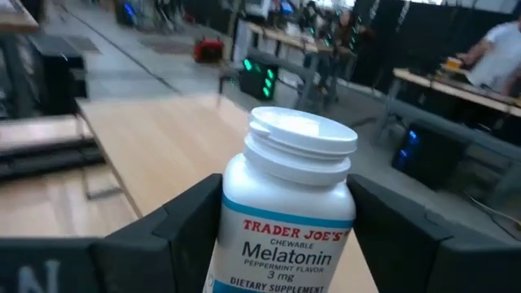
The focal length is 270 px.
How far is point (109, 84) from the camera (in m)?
2.636
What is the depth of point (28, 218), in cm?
32.8
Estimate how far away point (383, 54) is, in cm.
285.9
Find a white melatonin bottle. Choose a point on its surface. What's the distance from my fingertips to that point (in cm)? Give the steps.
Where the fingertips would meet: pixel (285, 191), depth ≈ 10.9 cm
White melatonin bottle: pixel (286, 212), depth ≈ 8.6 cm
Ahead = object depth − fingertip depth = 8.6 − 10.9 = -2.3 cm
Right of the fingertips ≈ -0.2 cm
Down from the fingertips ≈ 0.3 cm
Straight-line distance = √(ahead² + right² + down²) = √((-2.3)² + (-0.2)² + 0.3²) = 2.3 cm
